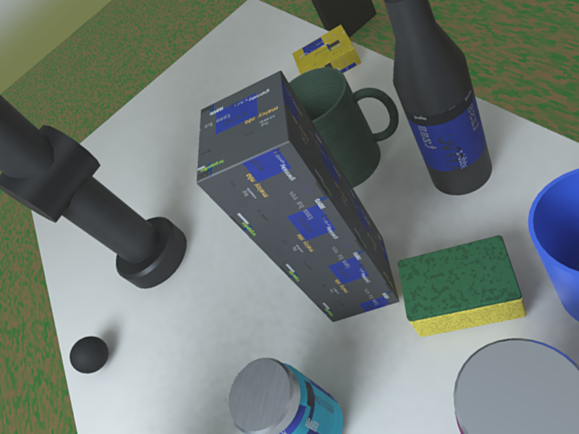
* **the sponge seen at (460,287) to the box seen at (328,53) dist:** 420 millimeters
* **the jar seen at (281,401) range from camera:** 340 millimeters
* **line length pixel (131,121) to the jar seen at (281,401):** 703 millimeters
